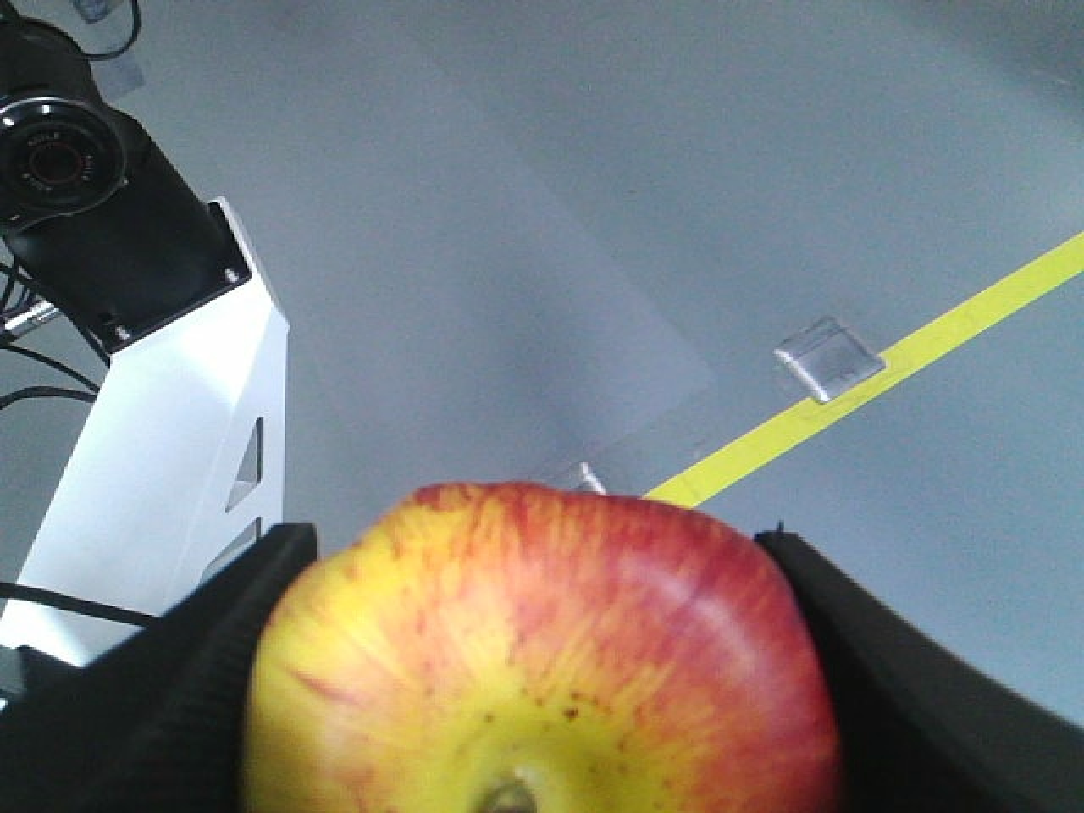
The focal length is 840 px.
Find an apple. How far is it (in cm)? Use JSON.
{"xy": [525, 647], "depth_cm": 8.7}
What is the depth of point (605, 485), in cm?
117.9
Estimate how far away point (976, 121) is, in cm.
150.0
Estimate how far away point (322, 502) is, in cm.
122.1
